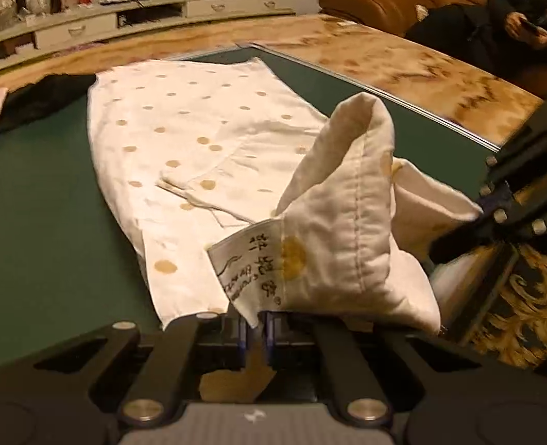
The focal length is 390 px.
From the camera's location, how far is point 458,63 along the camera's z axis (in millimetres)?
914

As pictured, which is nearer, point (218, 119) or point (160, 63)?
point (218, 119)

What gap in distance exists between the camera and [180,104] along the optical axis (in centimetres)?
49.4

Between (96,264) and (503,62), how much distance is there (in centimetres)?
151.8

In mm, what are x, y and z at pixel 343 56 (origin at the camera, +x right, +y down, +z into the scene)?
(158, -363, 786)

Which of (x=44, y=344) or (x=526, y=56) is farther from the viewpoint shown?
(x=526, y=56)

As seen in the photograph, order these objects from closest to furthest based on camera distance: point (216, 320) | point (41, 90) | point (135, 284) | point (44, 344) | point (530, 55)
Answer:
point (216, 320) → point (44, 344) → point (135, 284) → point (41, 90) → point (530, 55)

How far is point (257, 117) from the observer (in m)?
0.462

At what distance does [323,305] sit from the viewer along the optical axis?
10.0 centimetres

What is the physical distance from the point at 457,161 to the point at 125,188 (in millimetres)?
389

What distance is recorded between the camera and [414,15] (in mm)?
1671

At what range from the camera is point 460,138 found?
0.500 meters

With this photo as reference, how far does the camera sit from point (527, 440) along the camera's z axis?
0.046m

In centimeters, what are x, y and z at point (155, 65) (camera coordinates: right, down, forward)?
(-20.9, -28.0, 62.4)

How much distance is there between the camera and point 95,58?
71.8cm

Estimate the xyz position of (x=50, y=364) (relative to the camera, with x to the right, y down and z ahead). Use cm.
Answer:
(-4.8, 3.1, 6.9)

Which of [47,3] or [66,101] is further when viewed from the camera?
[47,3]

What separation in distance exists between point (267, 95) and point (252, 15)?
2.228 meters

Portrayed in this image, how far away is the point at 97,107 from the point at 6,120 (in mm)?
136

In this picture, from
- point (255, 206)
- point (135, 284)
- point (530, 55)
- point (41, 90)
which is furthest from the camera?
point (530, 55)

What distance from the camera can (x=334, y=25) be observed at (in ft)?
3.513

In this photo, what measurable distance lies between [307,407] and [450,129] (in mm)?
554

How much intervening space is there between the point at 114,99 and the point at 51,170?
0.603ft
